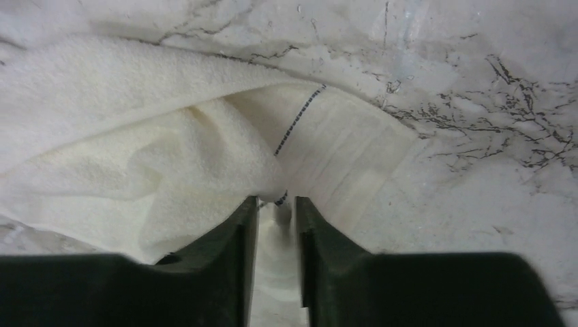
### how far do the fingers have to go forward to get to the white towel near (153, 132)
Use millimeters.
52 millimeters

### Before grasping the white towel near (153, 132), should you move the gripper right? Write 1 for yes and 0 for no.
0

